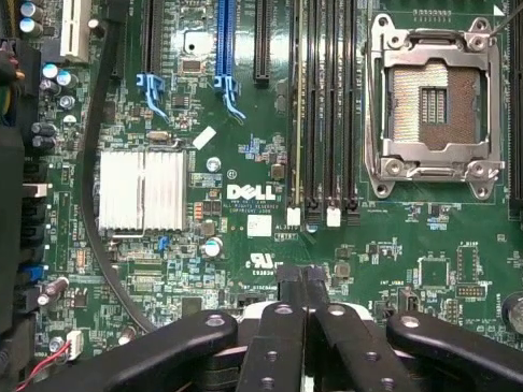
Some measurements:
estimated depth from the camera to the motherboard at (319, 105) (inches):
9.2
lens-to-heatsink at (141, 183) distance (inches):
8.9
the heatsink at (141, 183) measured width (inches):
1.8
